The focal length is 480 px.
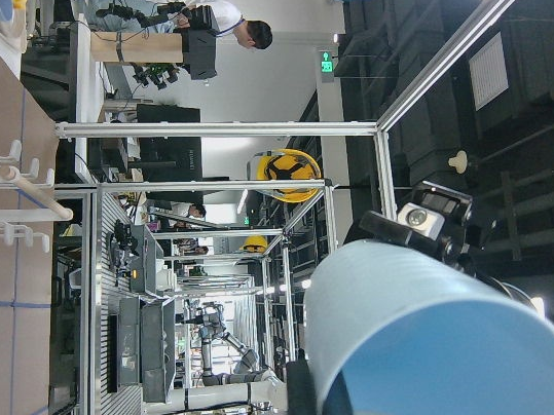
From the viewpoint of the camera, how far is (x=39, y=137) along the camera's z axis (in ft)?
3.776

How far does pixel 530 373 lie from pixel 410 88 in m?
1.083

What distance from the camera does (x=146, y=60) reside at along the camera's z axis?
2.138 meters

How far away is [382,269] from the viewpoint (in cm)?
16.6

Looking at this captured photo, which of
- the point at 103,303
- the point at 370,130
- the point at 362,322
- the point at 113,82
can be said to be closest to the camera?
the point at 362,322

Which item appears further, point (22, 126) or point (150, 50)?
point (150, 50)

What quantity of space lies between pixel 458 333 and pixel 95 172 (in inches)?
75.07

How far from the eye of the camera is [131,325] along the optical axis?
189.8 centimetres

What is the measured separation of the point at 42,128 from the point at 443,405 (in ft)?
3.949

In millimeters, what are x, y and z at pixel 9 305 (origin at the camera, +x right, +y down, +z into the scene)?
(-529, 194, 936)

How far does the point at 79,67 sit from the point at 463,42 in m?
1.583

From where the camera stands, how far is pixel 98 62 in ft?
7.052

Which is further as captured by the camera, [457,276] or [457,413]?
[457,413]

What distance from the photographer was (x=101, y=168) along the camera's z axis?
1.914m

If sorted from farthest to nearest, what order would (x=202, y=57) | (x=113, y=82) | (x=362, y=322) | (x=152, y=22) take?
(x=113, y=82) → (x=202, y=57) → (x=152, y=22) → (x=362, y=322)

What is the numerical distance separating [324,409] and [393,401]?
0.086 metres

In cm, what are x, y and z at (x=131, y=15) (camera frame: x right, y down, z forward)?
(-60.3, -79.2, 198.7)

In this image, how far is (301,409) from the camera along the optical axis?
124mm

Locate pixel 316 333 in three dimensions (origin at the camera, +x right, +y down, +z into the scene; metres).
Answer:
(0.013, 0.043, 0.161)

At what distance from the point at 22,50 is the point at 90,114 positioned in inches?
32.71

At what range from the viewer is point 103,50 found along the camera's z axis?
2089 millimetres

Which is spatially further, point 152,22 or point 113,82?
point 113,82

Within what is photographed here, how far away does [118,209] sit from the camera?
7.025ft
